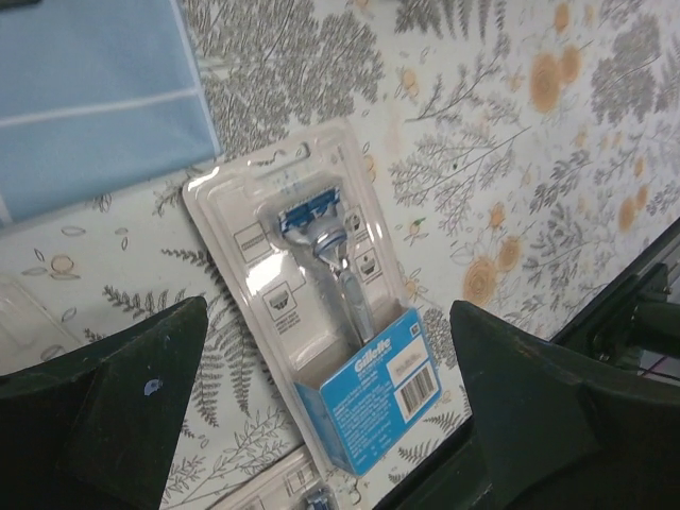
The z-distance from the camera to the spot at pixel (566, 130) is 36.4 cm.
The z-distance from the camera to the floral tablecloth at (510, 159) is 32.4 cm.
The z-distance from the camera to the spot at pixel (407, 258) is 27.8 cm.
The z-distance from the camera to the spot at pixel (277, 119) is 21.1 cm.
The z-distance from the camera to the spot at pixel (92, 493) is 8.1 cm.
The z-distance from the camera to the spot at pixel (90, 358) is 9.0 cm.
